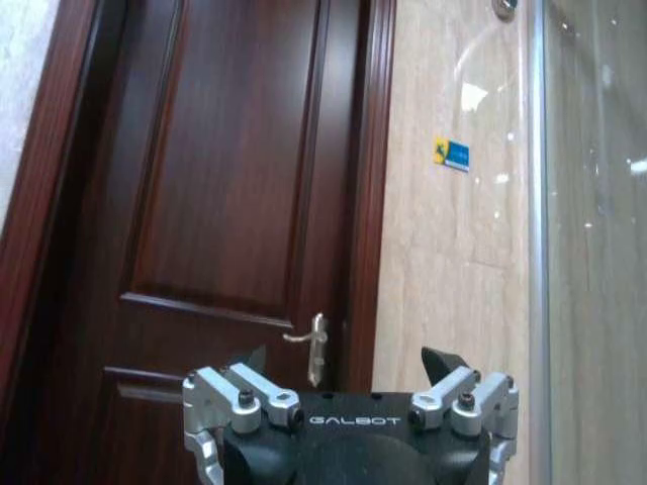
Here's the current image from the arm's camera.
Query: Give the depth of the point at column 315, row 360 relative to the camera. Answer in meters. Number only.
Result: 0.897
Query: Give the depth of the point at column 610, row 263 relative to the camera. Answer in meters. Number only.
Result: 1.087
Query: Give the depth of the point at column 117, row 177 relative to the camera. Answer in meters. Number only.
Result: 0.861
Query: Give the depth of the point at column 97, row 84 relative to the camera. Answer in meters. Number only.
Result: 0.831
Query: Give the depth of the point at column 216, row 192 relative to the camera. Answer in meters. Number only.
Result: 0.919
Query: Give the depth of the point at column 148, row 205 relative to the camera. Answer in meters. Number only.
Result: 0.868
